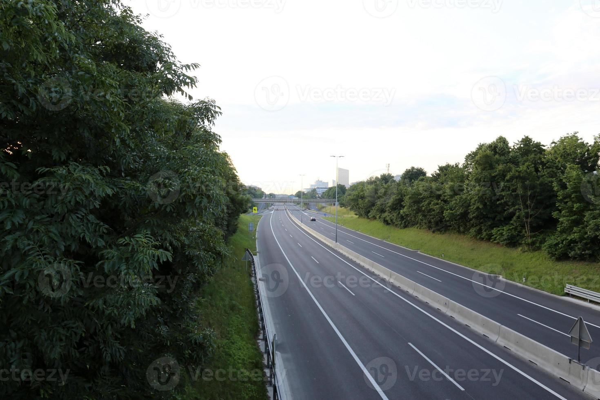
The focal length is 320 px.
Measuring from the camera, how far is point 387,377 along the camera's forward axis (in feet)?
32.3

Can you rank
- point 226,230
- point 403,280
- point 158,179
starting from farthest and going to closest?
point 226,230 > point 403,280 > point 158,179

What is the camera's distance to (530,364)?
10398 mm

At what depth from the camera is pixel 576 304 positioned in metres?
16.8

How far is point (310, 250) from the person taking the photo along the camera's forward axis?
34.0 meters

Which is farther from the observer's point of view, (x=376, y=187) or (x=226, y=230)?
(x=376, y=187)

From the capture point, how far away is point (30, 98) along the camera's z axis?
374 centimetres

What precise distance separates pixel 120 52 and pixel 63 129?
3.01 m

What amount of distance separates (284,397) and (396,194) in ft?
128

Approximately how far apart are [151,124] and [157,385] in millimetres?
4573

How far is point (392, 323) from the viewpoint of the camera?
14039 mm

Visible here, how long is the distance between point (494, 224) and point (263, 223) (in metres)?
44.9

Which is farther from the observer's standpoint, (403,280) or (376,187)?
(376,187)

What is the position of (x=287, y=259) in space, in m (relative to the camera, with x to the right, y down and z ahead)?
(-1.17, 5.42, 29.00)

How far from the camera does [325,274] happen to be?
23562 millimetres

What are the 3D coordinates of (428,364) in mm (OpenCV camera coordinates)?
(4233, 5417, 10477)

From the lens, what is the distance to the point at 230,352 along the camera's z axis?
35.9 feet

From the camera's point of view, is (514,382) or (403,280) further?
(403,280)

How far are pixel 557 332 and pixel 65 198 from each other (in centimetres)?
1710

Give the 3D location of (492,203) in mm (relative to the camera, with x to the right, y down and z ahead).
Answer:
(16996, 342, 28000)

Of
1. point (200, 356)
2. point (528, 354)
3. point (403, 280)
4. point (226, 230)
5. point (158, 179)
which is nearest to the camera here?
point (158, 179)

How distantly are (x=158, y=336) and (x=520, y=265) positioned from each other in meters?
25.6

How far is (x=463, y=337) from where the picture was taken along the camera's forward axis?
12.6 metres
